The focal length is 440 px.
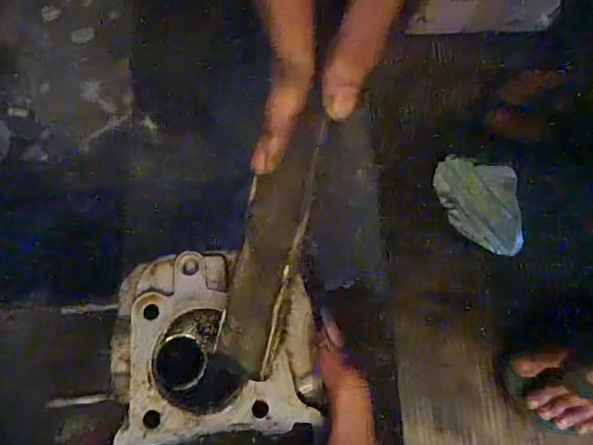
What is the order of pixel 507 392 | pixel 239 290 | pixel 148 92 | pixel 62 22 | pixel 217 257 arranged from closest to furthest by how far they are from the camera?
pixel 239 290 < pixel 217 257 < pixel 62 22 < pixel 148 92 < pixel 507 392

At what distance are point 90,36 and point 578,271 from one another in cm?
55.6

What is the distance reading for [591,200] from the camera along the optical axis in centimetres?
52.1

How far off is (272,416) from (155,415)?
5.6 cm

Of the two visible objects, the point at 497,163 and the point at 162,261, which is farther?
the point at 497,163

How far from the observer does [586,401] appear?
492mm

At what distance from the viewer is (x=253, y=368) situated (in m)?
0.203

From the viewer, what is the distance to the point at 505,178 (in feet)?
1.790

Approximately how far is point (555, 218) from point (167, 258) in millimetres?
483

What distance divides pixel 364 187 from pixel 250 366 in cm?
40.4

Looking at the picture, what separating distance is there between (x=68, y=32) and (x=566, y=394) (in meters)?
0.595

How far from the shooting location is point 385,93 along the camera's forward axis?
1.698 feet

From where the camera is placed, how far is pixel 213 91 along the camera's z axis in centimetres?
36.4

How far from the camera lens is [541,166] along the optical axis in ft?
1.746

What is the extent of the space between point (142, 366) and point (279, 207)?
10.3cm

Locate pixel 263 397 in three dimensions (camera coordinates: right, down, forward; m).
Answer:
(-0.016, 0.084, 0.216)

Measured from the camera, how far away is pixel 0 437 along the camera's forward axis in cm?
28.2

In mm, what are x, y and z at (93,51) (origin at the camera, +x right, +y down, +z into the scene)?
(-151, -128, 323)

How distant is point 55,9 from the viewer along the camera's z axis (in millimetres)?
303

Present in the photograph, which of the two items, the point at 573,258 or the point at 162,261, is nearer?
the point at 162,261

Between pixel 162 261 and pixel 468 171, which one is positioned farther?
pixel 468 171

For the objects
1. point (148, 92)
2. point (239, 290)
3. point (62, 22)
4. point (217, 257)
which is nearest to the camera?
point (239, 290)

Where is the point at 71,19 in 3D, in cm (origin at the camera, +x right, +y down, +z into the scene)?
(-16.0, -14.5, 30.9)
